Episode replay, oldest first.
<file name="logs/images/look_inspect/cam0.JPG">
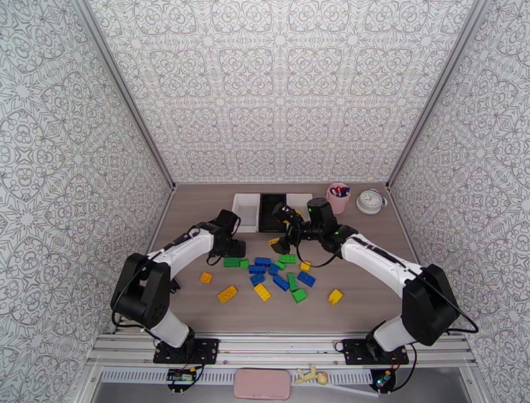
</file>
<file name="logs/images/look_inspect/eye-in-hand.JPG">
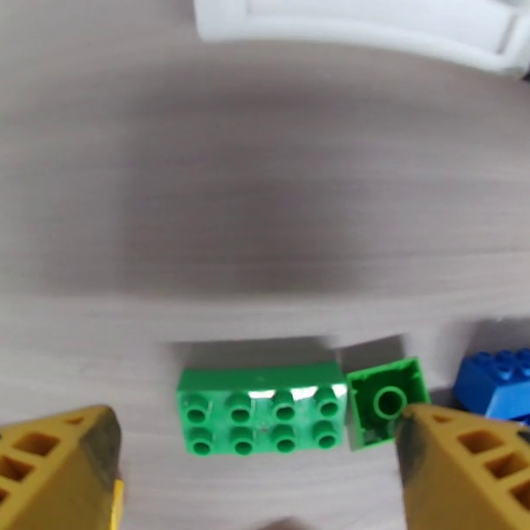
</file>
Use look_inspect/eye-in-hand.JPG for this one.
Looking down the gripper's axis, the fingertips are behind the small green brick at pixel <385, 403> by 0.032 m.
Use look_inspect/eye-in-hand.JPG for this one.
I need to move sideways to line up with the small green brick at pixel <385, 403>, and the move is 0.053 m right.
